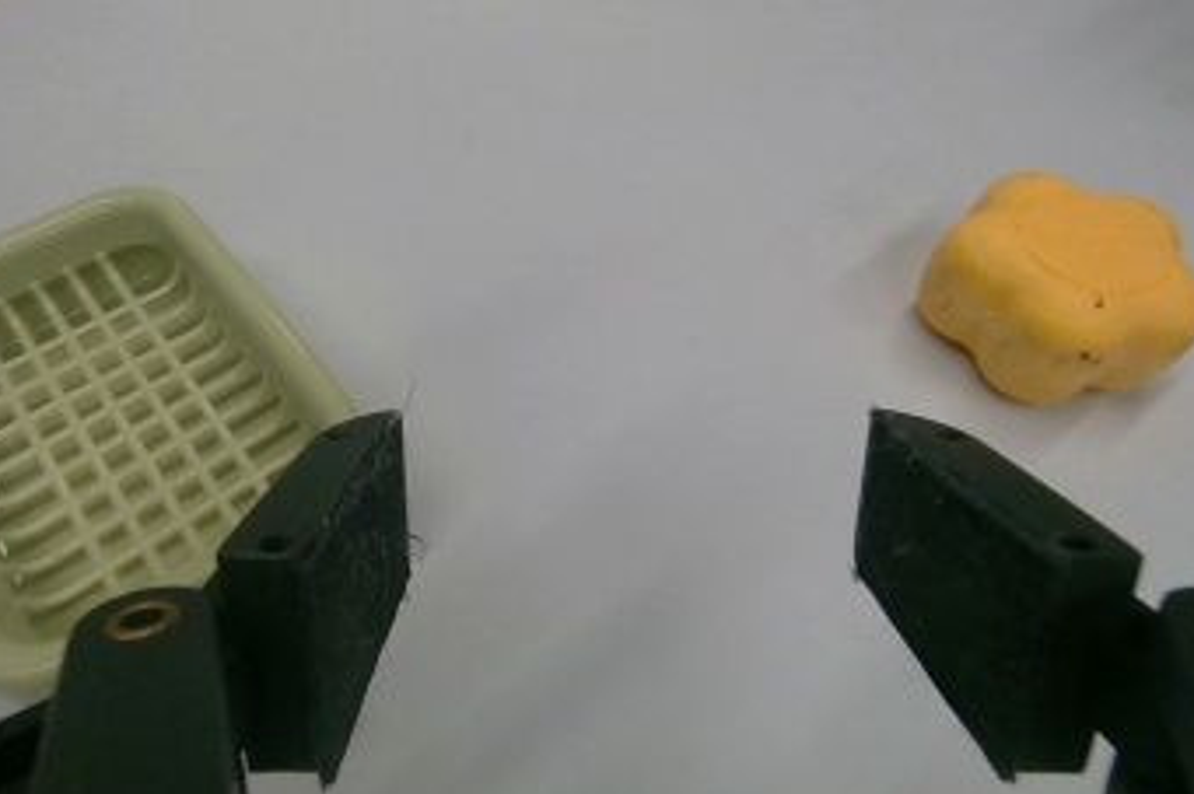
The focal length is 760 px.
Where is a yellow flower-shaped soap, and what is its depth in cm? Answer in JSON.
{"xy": [1066, 292], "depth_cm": 18.0}
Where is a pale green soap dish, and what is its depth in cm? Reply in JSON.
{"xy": [75, 410], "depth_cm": 18.1}
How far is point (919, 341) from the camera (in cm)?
21.5
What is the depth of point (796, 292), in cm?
22.5
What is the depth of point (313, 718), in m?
0.071
